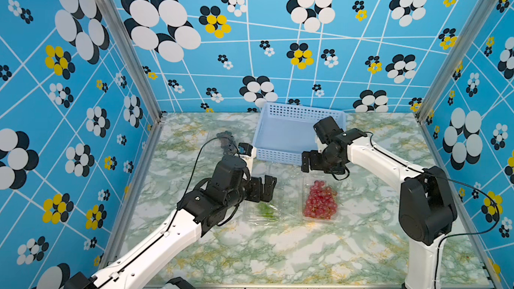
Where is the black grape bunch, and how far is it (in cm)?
(226, 141), 109.4 cm
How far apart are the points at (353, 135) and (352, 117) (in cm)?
55.3
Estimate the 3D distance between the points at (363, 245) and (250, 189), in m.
0.435
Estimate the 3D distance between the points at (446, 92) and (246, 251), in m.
0.968
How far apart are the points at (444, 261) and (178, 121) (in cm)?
109.6
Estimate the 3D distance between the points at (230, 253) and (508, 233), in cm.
82.9
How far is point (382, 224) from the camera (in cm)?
91.4
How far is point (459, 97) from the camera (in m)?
1.020
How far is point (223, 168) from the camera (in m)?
0.581
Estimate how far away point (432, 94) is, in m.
1.147
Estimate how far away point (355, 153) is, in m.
0.663
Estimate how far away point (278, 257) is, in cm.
84.6
